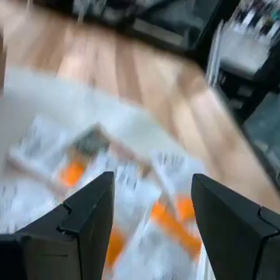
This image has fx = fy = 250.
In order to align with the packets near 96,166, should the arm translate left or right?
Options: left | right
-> left
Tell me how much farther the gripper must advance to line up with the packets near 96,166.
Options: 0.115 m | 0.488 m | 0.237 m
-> 0.115 m
